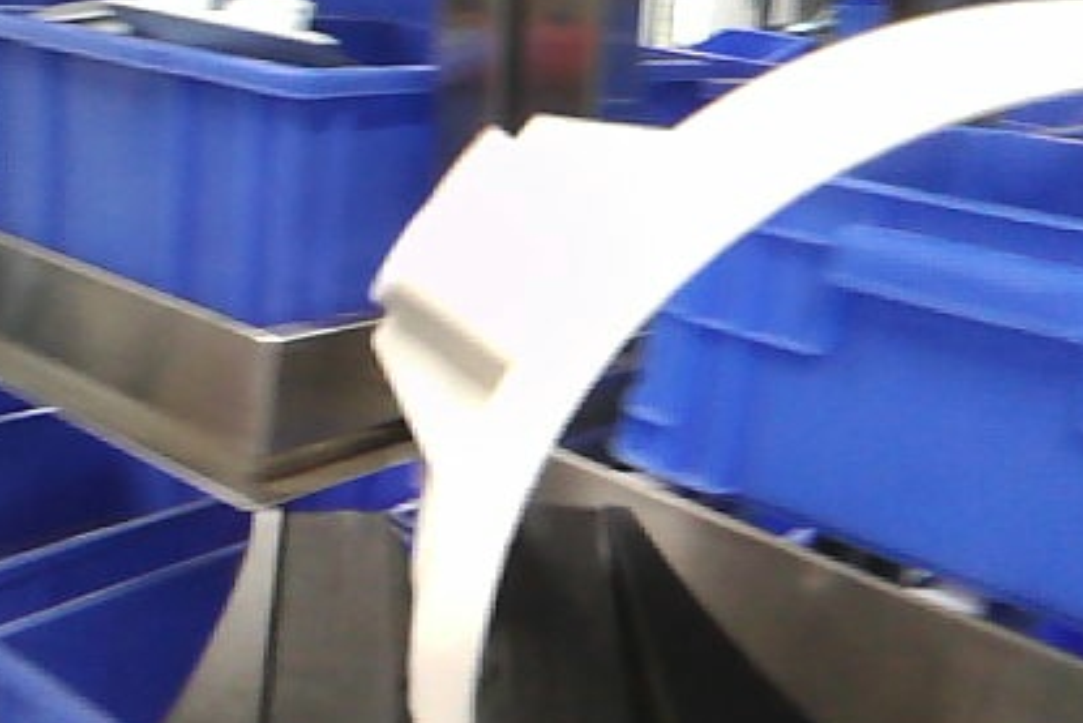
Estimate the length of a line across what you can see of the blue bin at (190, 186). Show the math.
Real size: about 14.7 cm
Opposite edges: (187, 299), (195, 51)
Size in the image = sqrt((195 - 187)^2 + (299 - 51)^2) = 248 px
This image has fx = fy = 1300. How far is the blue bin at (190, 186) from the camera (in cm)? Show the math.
Distance from the camera = focal length * real size / size in the image = 1300 * 14.7 / 248 = 77.1 cm
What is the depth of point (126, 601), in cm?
128.7
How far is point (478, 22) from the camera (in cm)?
73.7
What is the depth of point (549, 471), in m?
0.66
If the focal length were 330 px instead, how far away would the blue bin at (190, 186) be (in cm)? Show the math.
Distance from the camera = focal length * real size / size in the image = 330 * 14.7 / 248 = 19.6 cm
